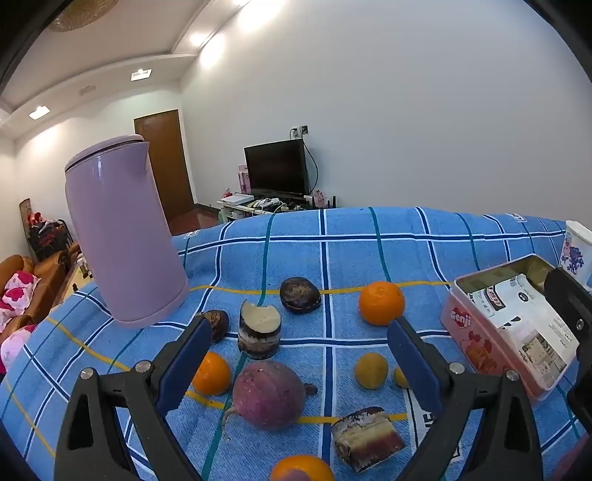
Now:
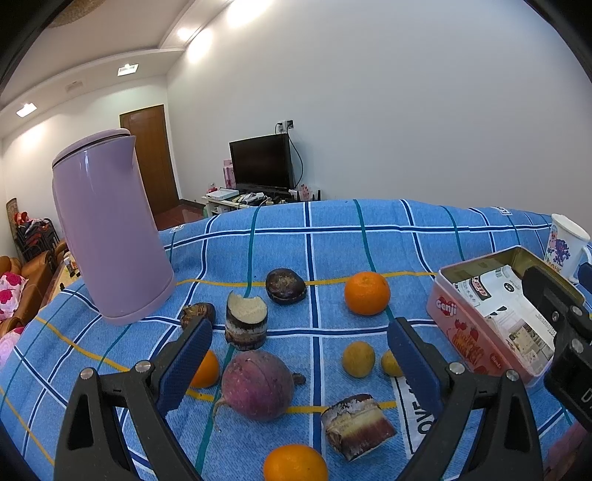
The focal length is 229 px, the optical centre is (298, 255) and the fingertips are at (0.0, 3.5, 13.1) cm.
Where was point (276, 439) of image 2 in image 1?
[285, 448]
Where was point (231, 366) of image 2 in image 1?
[242, 375]
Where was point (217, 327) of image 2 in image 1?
[229, 334]
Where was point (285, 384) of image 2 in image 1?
[296, 395]
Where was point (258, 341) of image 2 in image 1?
[270, 350]
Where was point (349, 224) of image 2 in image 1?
[364, 232]
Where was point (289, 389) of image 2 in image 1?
[301, 399]
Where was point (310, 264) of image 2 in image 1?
[324, 272]
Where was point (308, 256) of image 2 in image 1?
[322, 264]
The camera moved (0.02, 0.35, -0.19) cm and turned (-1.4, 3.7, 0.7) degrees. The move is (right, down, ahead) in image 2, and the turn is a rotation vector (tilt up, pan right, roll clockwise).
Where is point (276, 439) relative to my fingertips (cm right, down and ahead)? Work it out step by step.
Match in image 1: (285, 448)
Lens distortion: too large to triangulate
Depth by eye ≈ 12.3 cm
Right of the camera ≈ -1.5 cm
Down from the camera ≈ 13.1 cm
Offset = (right, down, depth) - fingertips = (-1.5, 13.1, 12.3) - (0.0, 3.5, 13.1) = (-1.5, 9.6, -0.8) cm
Between the fingers? no
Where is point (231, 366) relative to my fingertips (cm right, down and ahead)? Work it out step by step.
Match in image 1: (242, 375)
Lens distortion: too large to triangulate
Depth by eye ≈ 12.5 cm
Right of the camera ≈ -4.1 cm
Down from the camera ≈ 6.9 cm
Offset = (right, down, depth) - fingertips = (-4.1, 6.9, 12.5) - (0.0, 3.5, 13.1) = (-4.1, 3.4, -0.6) cm
Between the fingers? no
